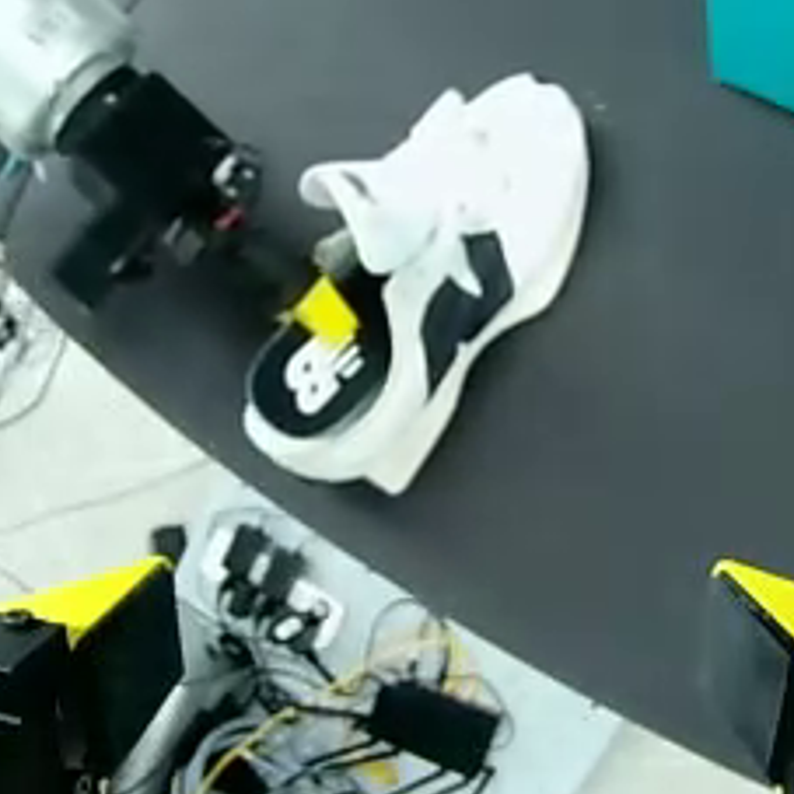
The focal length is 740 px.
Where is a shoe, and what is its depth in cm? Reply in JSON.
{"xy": [459, 225], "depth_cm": 42.1}
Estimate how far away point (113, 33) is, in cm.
33.7
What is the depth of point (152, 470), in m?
1.449
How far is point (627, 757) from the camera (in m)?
1.023
